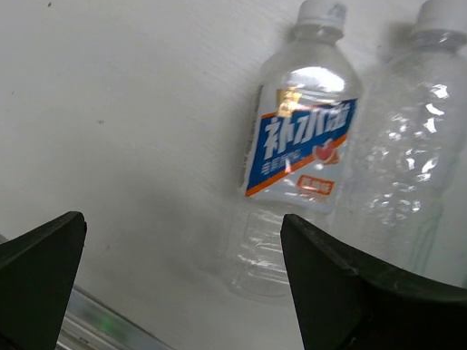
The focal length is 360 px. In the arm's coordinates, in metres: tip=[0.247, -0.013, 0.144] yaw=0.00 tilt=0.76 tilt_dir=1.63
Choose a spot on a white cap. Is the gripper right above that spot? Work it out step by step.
White cap: pixel (322, 12)
Going straight down, the gripper lands at: (198, 181)
Error right in the image ≈ 0.077 m
Error up in the image ≈ 0.110 m
Image right, in the arm's axes = (cos(yaw), sin(yaw)) = (cos(0.00), sin(0.00)) = (1.000, 0.000)
Image up, in the arm's axes = (-sin(yaw), cos(yaw)) = (0.000, 1.000)
Move = error right × image right + error up × image up = 0.077 × (1.000, 0.000) + 0.110 × (0.000, 1.000) = (0.077, 0.110) m
Goal = tip + move = (0.247, -0.013) + (0.077, 0.110) = (0.324, 0.097) m
Length of the move = √(0.077² + 0.110²) = 0.134 m
Lined up (within 0.02 m)? 0.134 ≥ 0.02, so no
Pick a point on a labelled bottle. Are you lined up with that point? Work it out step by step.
Labelled bottle: pixel (307, 93)
Going straight down, the gripper lands at: (198, 181)
Error right in the image ≈ 0.067 m
Error up in the image ≈ 0.060 m
Image right, in the arm's axes = (cos(yaw), sin(yaw)) = (cos(0.00), sin(0.00)) = (1.000, 0.000)
Image up, in the arm's axes = (-sin(yaw), cos(yaw)) = (0.000, 1.000)
Move = error right × image right + error up × image up = 0.067 × (1.000, 0.000) + 0.060 × (0.000, 1.000) = (0.067, 0.060) m
Goal = tip + move = (0.247, -0.013) + (0.067, 0.060) = (0.314, 0.047) m
Length of the move = √(0.067² + 0.060²) = 0.090 m
Lined up (within 0.02 m)? 0.090 ≥ 0.02, so no
